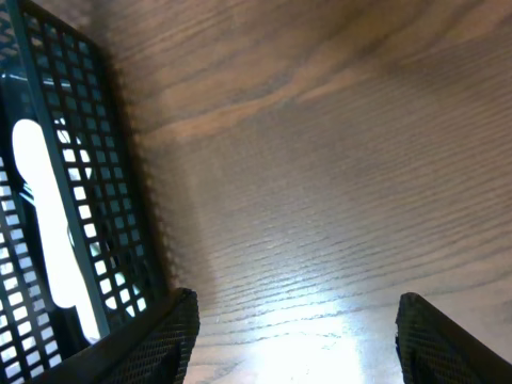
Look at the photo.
Prompt: What's the forward offset of the black basket seen at (32, 75) from the fingertips along the tool axis?
[1] 7 centimetres [2] 13 centimetres
Response: [2]

Prompt: Find the gripper displacement, left-right and up-down in the camera view, that aligns it with the black basket seen at (32, 75).
[1] 15 centimetres to the left / 5 centimetres down [2] 15 centimetres to the right / 5 centimetres down [3] 15 centimetres to the left / 5 centimetres up [4] 15 centimetres to the right / 5 centimetres up
Response: [3]

